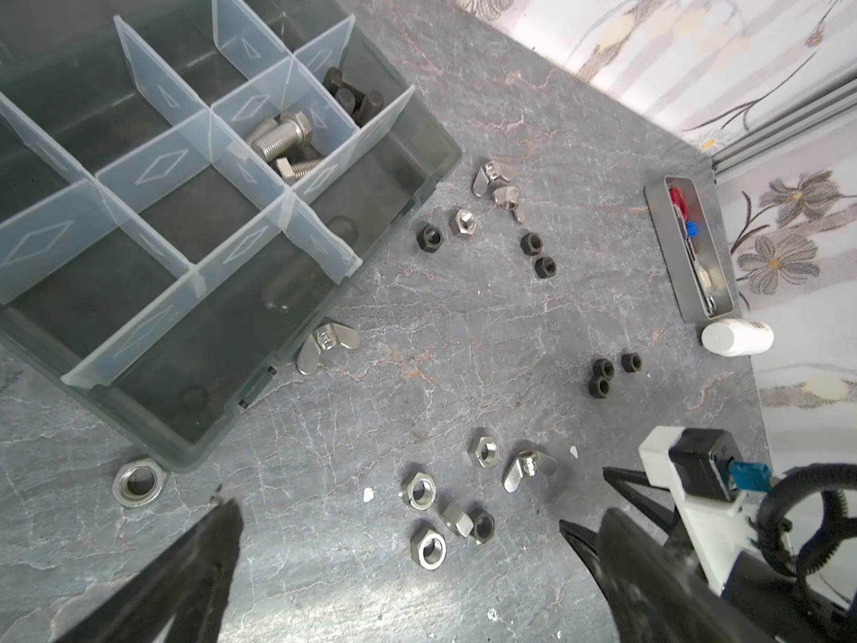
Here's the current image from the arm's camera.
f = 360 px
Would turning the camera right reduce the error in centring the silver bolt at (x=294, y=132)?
No.
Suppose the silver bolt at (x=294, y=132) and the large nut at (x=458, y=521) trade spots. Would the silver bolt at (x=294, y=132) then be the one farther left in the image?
No.
